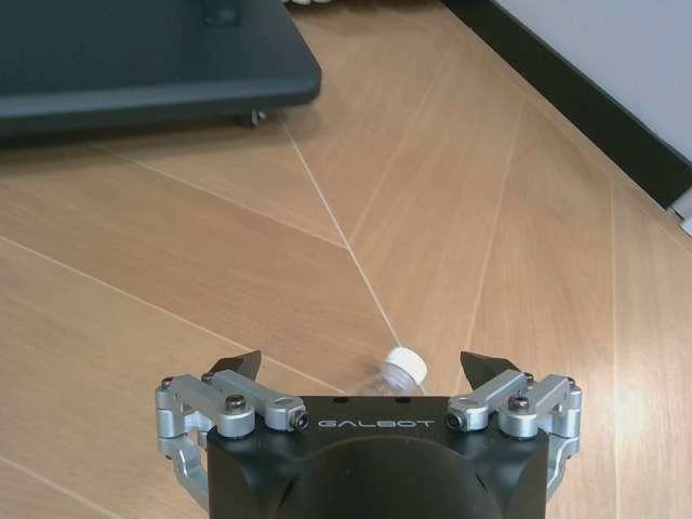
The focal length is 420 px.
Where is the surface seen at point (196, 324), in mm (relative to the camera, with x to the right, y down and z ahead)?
(-124, 54, 359)

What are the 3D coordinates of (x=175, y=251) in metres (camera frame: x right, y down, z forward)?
(-0.157, -0.010, 0.400)

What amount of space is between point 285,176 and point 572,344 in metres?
0.343

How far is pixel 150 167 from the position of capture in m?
0.457

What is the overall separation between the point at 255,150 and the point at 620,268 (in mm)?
437

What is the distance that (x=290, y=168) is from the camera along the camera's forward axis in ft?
1.600

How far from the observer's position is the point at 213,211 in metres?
0.435

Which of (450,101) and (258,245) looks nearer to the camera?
(258,245)

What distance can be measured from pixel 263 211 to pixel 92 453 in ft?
0.849

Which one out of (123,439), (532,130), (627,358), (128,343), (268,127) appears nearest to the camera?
(123,439)

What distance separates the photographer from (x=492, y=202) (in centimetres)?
50.4

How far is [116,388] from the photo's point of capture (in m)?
0.320

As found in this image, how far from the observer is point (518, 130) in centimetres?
60.1

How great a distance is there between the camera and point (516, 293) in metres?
0.427

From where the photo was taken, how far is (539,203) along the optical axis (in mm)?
515

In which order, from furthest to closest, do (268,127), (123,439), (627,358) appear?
(268,127)
(627,358)
(123,439)

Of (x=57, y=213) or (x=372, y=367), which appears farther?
(x=57, y=213)

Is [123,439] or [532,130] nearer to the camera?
[123,439]

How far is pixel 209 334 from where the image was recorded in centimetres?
35.6

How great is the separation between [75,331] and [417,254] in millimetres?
319

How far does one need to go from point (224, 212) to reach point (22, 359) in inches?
8.33

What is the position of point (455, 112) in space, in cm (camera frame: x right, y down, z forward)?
(16.4, -21.4, 60.3)

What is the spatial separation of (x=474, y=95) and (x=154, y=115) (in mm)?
462
